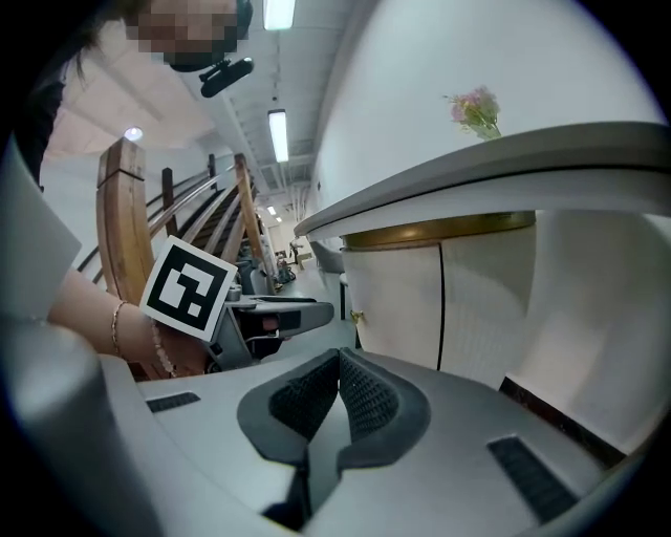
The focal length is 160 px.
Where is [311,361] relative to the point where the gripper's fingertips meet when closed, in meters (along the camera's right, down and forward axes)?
(-0.008, 0.001, -0.021)

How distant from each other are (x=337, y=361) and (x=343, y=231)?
0.421ft

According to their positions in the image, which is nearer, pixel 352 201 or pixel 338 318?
pixel 352 201

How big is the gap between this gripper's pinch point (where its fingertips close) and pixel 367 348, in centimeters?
22.6

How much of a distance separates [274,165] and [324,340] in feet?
11.626

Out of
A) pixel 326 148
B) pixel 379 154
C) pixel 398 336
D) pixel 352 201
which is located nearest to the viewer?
pixel 352 201

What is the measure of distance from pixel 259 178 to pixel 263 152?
2.931 feet

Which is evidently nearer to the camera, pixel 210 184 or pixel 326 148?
pixel 210 184

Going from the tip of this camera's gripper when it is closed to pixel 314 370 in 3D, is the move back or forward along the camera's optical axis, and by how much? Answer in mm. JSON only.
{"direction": "back", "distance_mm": 30}

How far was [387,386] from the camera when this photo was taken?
0.197 feet

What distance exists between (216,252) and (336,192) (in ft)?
5.643

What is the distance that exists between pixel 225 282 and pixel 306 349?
120.3 cm

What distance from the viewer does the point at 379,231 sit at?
0.218 meters

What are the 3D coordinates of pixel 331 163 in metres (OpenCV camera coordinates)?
(-0.083, -1.479, 1.970)

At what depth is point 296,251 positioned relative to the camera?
4.241 m

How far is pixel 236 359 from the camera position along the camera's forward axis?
4.72 inches

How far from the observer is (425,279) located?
177 mm

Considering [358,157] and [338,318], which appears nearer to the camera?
[358,157]

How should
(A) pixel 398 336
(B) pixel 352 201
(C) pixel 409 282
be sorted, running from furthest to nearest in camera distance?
1. (A) pixel 398 336
2. (C) pixel 409 282
3. (B) pixel 352 201

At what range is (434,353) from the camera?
0.194 metres

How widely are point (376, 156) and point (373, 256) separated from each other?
1.132 meters

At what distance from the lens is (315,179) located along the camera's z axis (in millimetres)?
3352

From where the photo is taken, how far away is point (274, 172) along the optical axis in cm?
326.2

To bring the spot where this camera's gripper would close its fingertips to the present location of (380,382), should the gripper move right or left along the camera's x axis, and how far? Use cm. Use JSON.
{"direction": "right", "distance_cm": 2.7}

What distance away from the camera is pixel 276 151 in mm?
2189

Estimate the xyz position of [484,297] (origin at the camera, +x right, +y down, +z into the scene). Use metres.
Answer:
(0.180, 0.034, 0.152)

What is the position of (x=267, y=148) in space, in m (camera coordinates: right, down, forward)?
(-1.342, -2.327, 2.477)
